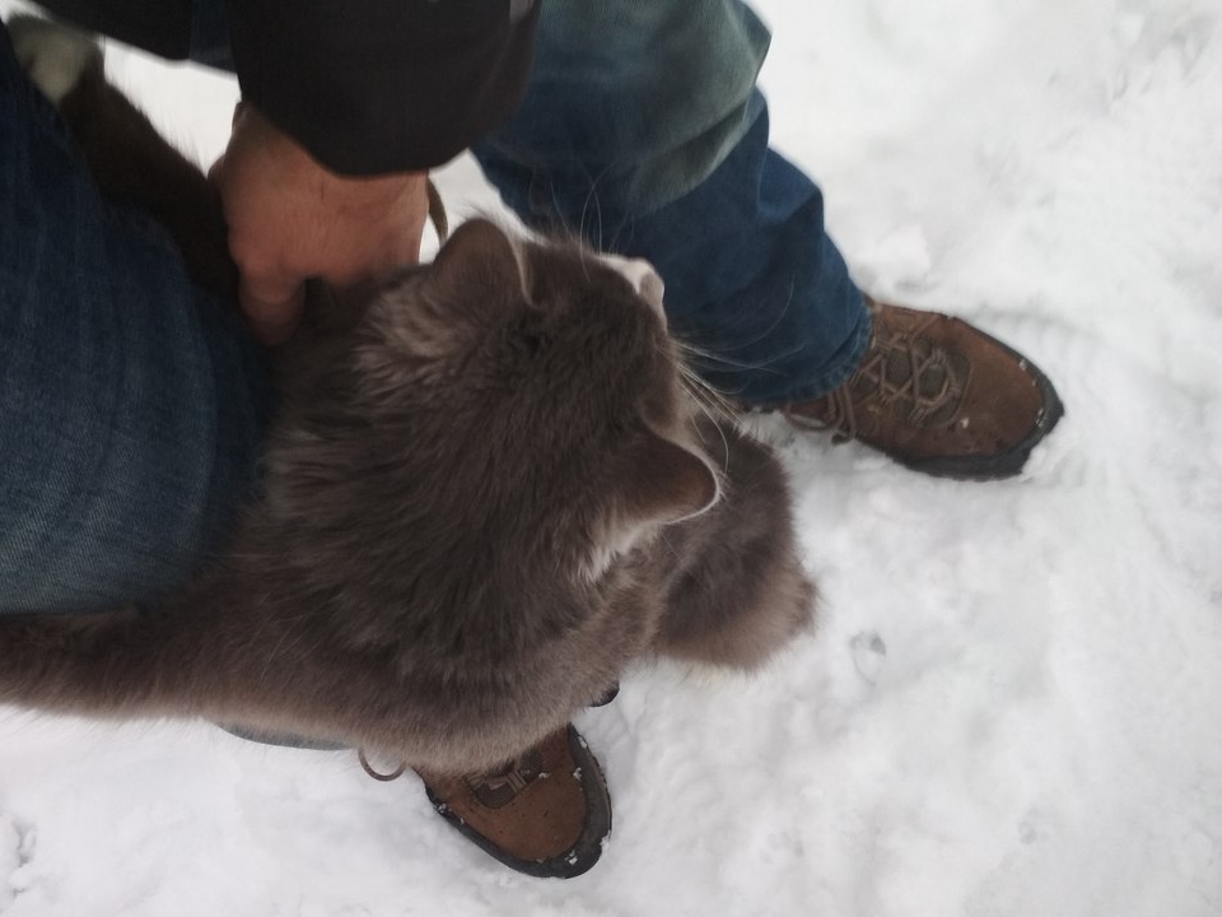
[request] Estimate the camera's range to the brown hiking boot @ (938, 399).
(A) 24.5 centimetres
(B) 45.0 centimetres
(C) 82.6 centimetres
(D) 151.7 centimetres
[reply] (C) 82.6 centimetres
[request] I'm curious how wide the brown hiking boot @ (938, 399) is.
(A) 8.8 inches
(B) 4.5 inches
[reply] (B) 4.5 inches
